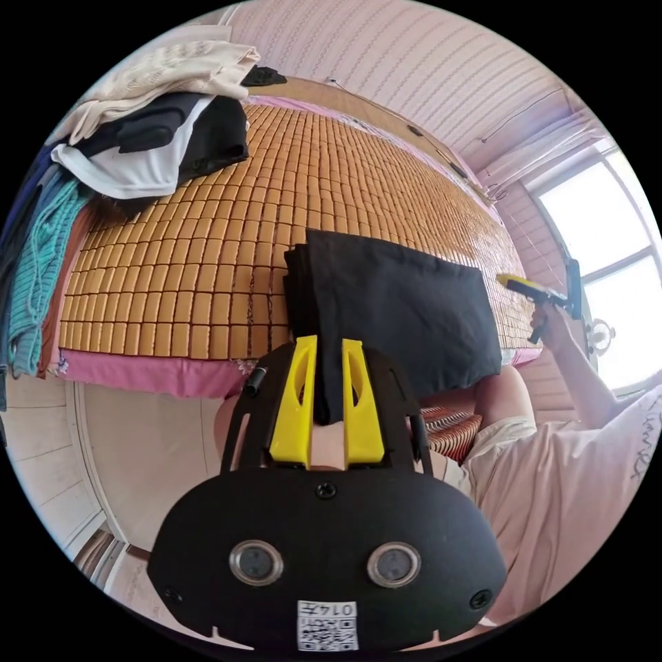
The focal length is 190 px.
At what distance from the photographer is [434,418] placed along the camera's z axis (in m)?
0.488

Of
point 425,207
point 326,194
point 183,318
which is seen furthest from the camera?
point 425,207

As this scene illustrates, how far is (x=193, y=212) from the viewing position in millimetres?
241

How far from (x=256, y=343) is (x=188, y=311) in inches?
4.23

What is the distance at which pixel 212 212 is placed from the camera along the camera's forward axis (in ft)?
0.833

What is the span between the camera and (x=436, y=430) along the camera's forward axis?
402mm

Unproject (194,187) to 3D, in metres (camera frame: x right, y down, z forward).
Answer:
(-0.271, -0.290, 0.245)

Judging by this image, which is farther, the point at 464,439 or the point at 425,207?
the point at 425,207

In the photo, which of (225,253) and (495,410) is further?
(495,410)

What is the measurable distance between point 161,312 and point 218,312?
0.292 feet

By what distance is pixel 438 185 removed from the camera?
650 mm

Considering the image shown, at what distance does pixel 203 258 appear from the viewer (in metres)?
0.238

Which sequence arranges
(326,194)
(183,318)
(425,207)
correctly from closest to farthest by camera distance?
(183,318) → (326,194) → (425,207)

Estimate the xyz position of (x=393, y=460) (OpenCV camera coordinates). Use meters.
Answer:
(0.020, 0.043, 0.057)

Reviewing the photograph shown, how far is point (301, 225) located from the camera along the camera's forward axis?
12.29 inches

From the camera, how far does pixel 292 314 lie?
10.55 inches

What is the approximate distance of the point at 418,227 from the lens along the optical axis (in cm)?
46.9

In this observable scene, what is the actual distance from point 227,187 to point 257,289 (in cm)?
23.7

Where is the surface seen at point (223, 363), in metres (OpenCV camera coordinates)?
(-0.149, 0.034, 0.232)

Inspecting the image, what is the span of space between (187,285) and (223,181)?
23.8cm

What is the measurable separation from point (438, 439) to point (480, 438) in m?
0.160

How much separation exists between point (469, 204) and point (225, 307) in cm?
126.2

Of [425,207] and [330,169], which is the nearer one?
[330,169]
